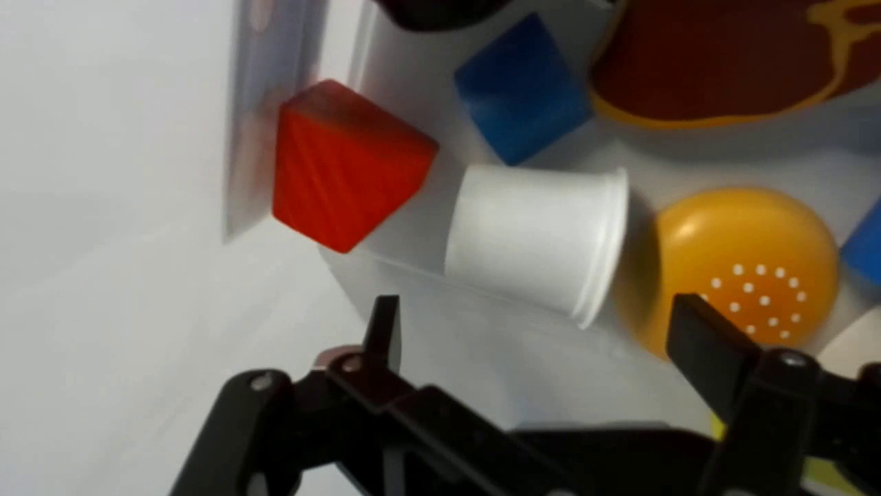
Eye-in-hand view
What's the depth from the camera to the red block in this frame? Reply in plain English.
Around 13.0 centimetres.
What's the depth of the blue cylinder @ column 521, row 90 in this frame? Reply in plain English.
Around 14.2 centimetres.
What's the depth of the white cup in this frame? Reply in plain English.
Around 13.9 centimetres.
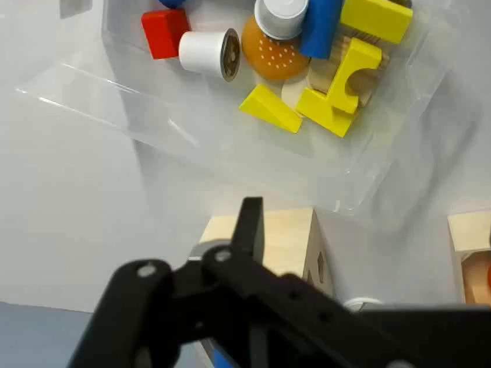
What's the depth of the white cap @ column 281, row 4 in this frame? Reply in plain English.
Around 35.1 centimetres.
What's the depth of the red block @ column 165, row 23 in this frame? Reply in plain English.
Around 40.1 centimetres.
